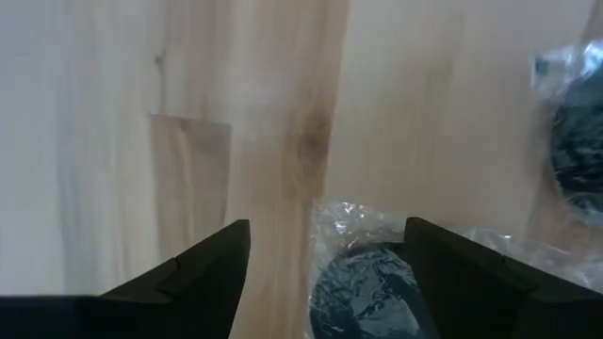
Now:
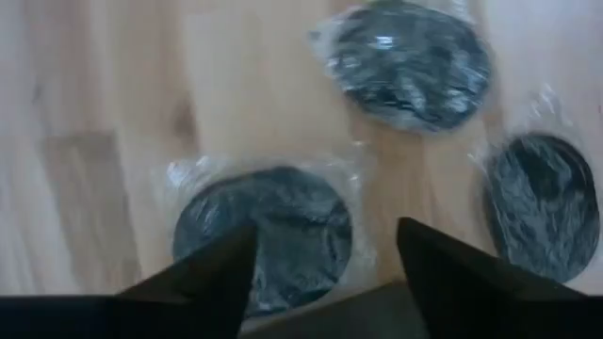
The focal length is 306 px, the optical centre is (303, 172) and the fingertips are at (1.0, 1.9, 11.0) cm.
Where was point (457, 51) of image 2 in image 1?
out of view
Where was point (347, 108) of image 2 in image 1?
[538, 194]
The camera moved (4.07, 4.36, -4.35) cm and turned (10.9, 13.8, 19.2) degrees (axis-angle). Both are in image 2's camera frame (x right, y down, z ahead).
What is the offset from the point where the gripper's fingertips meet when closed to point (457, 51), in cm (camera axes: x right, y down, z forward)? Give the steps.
Same point in image 1: out of view, so can't triangulate
Depth by eye ≈ 19.1 cm
Right of the camera ≈ 9.7 cm
Down from the camera ≈ -7.7 cm
From the fingertips = (right, down, depth) - fingertips = (9.7, -7.7, 19.1) - (1.0, 1.9, 11.0) = (8.7, -9.6, 8.1) cm
Between the fingers? no
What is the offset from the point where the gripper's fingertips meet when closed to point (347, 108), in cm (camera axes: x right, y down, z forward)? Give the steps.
Same point in image 1: (538, 194)
Lens distortion: small
Corrected for the turn = (538, 194) rotated by (-10.9, -13.8, -19.2) degrees = (444, 188)
Shift in x = 444 - 347 = 97 px
Pixels from centre = 444 - 303 = 141 px
Depth = (focal length × move right - pixels from centre × move ahead) / shift = (306 × 4.07 - 141 × (-4.35)) / 97 = (1245.42 - (-613.35)) / 97 = 1858.77 / 97 = 19.2 cm
Right of the camera = (x - centre x) × depth / focal length = (347 - 303) × 19.2 / 306 = 2.8 cm
Down from the camera = (y - centre y) × depth / focal length = (108 - 172) × 19.2 / 306 = -4.0 cm
From the fingertips = (right, down, depth) - fingertips = (2.8, -4.0, 19.2) - (1.0, 1.9, 11.0) = (1.8, -5.9, 8.2) cm
Between the fingers? no
